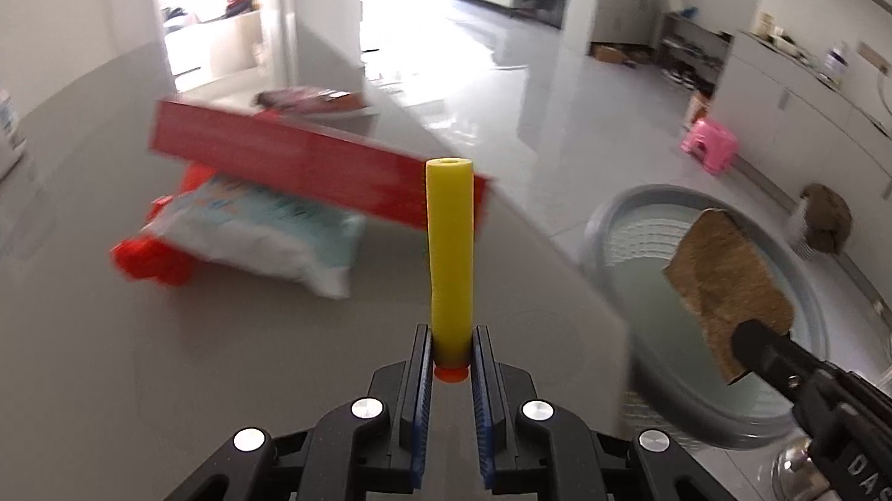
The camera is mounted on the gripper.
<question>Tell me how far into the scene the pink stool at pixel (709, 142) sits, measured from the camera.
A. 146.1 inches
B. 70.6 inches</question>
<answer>B</answer>
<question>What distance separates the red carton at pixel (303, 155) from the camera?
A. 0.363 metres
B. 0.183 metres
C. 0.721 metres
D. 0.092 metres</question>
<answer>B</answer>
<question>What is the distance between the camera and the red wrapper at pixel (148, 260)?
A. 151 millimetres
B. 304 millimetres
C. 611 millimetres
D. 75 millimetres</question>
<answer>A</answer>
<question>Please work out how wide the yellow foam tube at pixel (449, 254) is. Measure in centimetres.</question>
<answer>1.2 centimetres</answer>
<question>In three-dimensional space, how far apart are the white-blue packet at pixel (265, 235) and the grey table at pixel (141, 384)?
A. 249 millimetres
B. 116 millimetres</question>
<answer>B</answer>
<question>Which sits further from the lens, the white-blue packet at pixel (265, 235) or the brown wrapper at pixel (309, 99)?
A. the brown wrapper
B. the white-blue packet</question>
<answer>A</answer>
